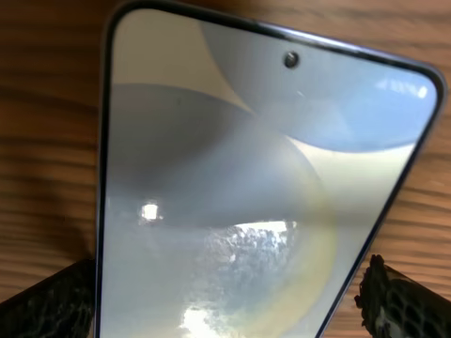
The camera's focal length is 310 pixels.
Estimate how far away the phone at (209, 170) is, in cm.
8.5
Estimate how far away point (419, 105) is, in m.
0.08
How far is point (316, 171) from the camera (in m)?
0.08
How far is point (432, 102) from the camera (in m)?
0.08
